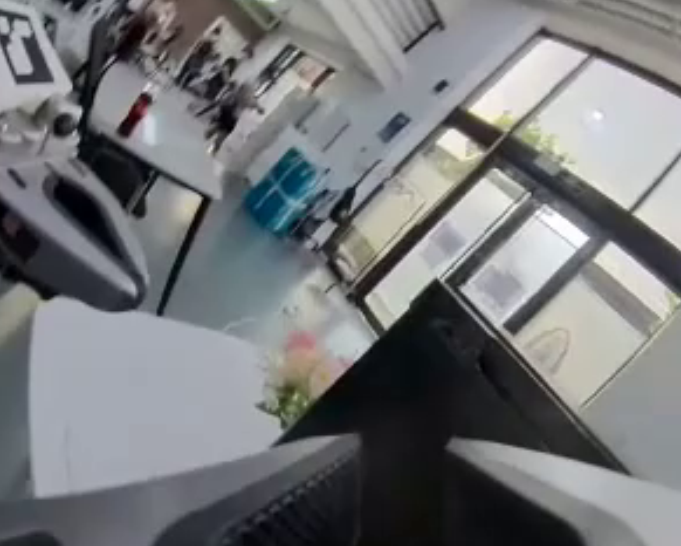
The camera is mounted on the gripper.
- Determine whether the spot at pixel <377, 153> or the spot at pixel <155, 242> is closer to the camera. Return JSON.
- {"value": "spot at pixel <155, 242>"}
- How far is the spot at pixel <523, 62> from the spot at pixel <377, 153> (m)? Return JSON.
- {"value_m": 2.32}
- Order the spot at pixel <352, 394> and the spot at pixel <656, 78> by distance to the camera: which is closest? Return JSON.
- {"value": "spot at pixel <352, 394>"}
